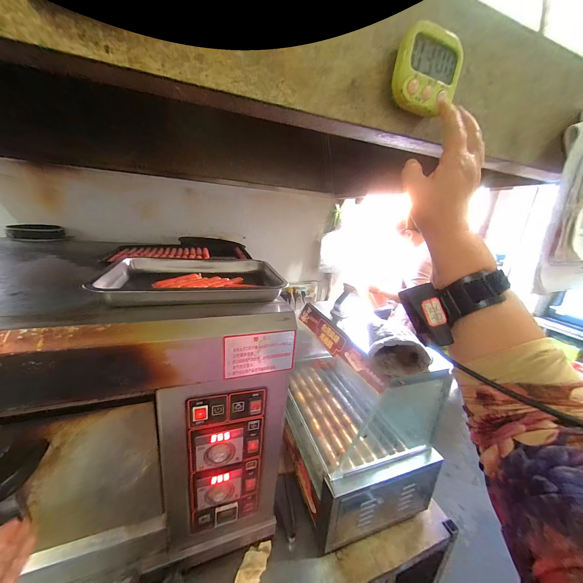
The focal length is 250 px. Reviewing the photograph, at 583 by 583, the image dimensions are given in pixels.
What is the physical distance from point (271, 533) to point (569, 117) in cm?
105.0

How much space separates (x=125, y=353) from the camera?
1.201ft

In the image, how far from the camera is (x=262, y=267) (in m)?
0.67

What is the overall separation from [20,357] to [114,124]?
1037 millimetres

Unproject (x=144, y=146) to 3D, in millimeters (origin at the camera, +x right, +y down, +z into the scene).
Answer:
(-620, -612, 1037)

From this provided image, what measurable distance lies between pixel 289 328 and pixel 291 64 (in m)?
0.36

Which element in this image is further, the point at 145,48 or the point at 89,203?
the point at 89,203

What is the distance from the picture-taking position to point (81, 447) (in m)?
0.42

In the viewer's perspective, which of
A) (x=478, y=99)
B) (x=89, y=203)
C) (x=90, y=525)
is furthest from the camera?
(x=89, y=203)

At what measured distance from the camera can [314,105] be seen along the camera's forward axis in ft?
0.87

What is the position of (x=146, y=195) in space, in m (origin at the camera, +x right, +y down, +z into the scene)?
(-0.671, -0.442, 1.139)

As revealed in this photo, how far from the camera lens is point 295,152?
1.20 m

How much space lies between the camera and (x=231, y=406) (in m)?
0.47

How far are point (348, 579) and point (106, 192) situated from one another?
1.54 m

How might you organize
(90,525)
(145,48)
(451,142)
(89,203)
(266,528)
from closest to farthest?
1. (145,48)
2. (451,142)
3. (90,525)
4. (266,528)
5. (89,203)

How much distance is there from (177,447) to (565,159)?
0.81m

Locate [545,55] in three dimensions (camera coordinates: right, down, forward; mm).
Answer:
(338, -313, 327)

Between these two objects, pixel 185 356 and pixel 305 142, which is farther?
pixel 305 142

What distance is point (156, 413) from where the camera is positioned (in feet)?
1.44

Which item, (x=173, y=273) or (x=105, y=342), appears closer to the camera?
(x=105, y=342)

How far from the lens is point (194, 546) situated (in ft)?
1.89

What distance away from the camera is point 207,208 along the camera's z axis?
1228 millimetres

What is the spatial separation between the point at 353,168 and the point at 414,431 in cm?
114.9
